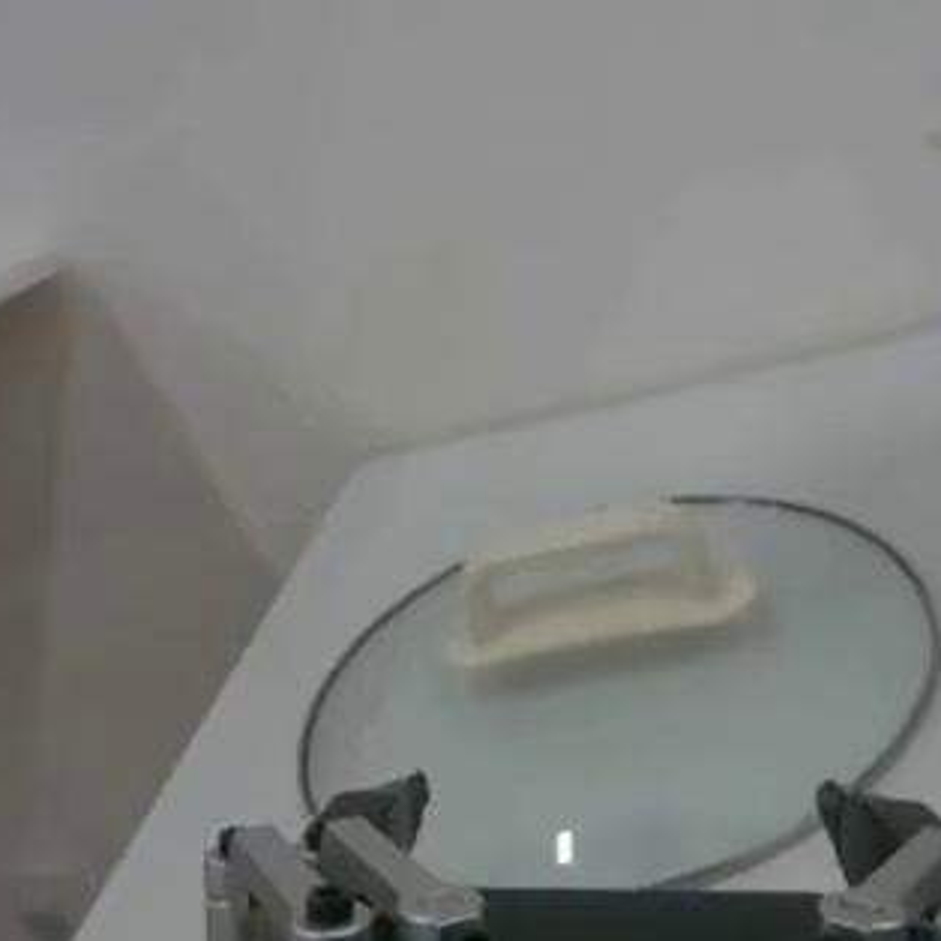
Estimate the physical length of the handle at (615, 576) from the picture. In cm, please.
about 11.1 centimeters
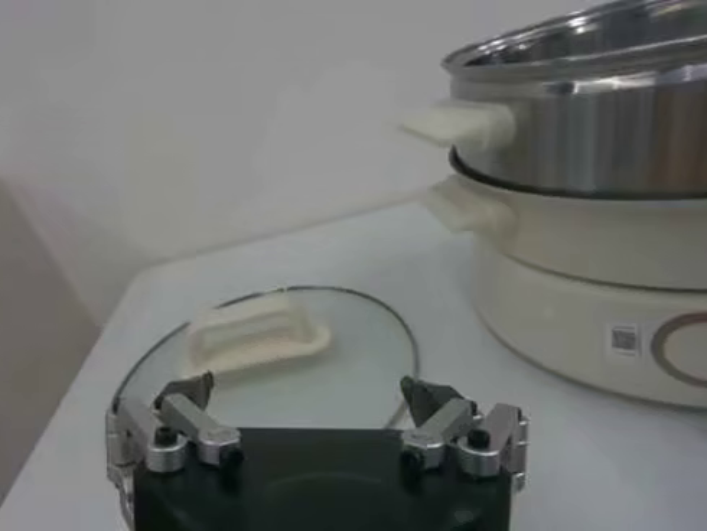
Estimate the physical length of the curved white handle at (254, 332) from the picture. In cm, please.
about 10.7 centimeters
